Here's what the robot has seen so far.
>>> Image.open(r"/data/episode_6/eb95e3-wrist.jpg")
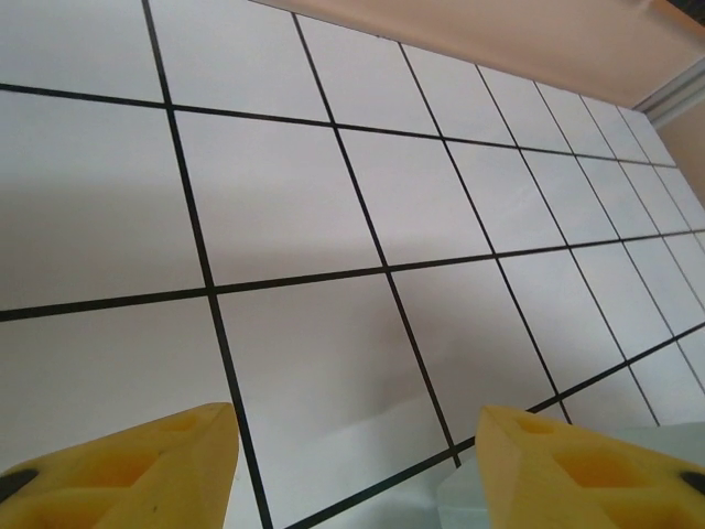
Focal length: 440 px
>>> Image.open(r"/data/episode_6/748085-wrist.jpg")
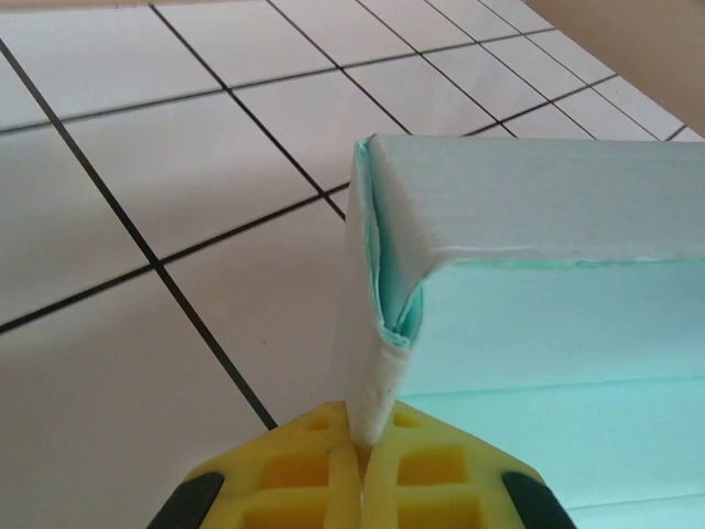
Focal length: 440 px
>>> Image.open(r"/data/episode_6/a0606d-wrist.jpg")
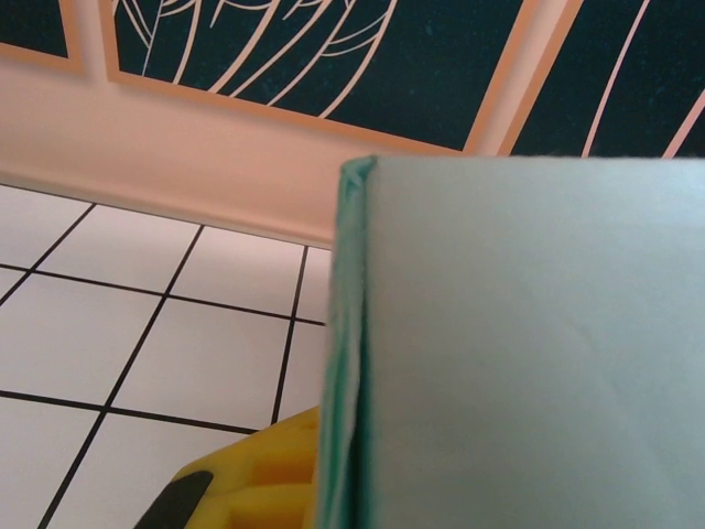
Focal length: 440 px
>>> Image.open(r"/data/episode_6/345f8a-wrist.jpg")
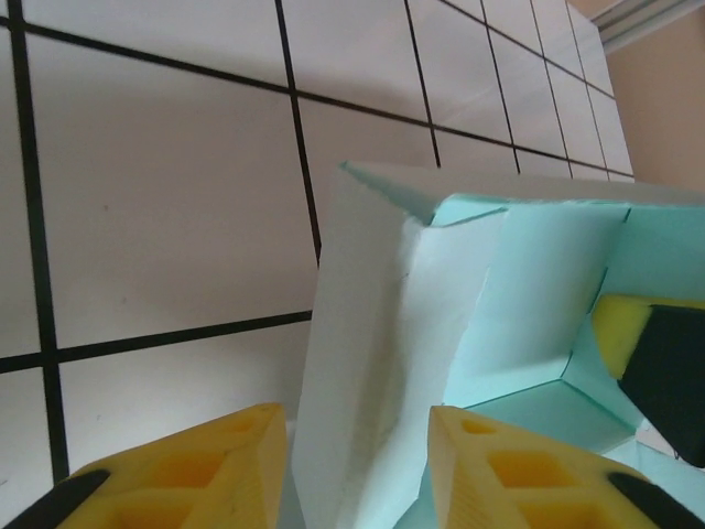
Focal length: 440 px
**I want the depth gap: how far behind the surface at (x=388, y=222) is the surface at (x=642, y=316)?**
7.9 cm

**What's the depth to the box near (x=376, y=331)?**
9.1 cm

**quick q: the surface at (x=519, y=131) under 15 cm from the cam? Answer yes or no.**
no

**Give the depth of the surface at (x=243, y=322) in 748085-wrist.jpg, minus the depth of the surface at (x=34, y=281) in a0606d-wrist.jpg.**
-12.8 cm

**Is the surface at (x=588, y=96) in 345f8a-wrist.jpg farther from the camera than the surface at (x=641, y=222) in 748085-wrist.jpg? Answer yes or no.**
yes

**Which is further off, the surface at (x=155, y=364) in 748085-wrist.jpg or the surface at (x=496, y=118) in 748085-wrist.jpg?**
the surface at (x=496, y=118) in 748085-wrist.jpg

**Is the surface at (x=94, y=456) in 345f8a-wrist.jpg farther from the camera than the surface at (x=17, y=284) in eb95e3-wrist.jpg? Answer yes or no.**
no

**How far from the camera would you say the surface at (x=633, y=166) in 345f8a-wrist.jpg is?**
57.4 cm

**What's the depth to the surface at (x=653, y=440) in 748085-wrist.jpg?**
14.1 cm

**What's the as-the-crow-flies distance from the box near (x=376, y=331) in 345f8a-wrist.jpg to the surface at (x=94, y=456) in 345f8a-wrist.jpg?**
9.4 cm

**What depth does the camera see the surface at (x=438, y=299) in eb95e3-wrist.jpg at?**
25.8 cm

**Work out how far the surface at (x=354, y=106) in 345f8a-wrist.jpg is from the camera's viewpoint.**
22.1 cm

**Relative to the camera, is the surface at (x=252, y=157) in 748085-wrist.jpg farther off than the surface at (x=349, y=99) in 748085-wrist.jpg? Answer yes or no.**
no

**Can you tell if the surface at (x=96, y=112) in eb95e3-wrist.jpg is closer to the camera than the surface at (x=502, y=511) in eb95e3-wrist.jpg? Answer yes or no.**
no

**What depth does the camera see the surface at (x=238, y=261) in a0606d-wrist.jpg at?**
38.5 cm

